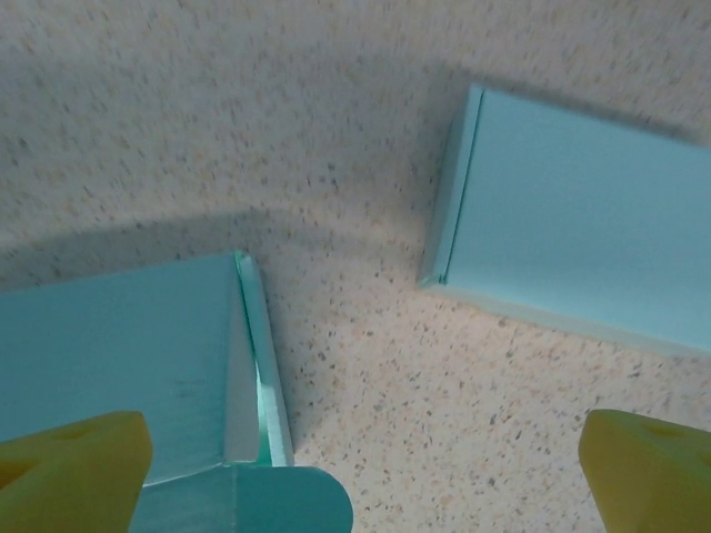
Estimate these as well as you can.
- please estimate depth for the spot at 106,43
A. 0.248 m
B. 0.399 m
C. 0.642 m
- A.
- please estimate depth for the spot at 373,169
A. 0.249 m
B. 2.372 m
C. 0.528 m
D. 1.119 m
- A.
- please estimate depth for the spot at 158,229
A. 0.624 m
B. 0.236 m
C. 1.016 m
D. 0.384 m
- B.
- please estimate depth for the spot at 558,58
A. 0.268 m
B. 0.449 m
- A.
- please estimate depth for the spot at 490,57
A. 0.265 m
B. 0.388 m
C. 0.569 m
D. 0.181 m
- A.
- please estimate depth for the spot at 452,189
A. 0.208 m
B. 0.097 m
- A.
